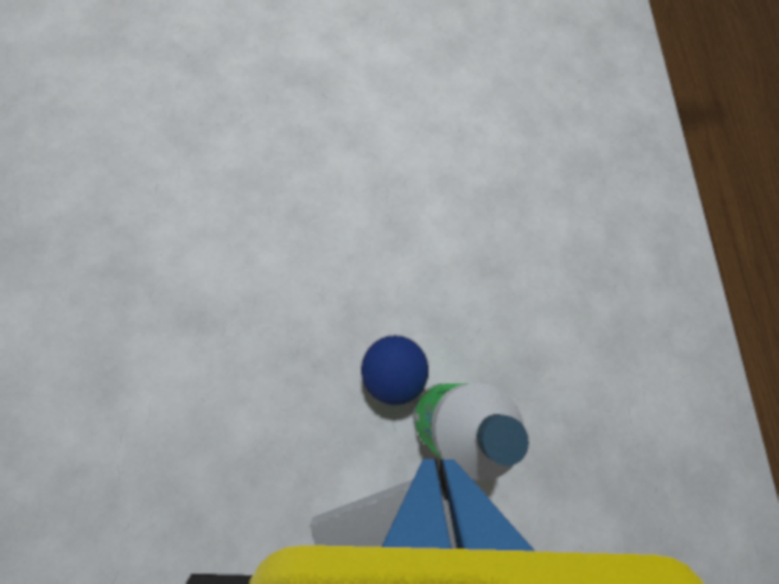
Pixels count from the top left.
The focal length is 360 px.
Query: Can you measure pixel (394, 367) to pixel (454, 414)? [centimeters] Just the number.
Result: 7
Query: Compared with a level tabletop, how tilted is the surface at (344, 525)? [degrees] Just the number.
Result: 0
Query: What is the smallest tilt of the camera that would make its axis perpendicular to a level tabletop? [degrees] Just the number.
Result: 15
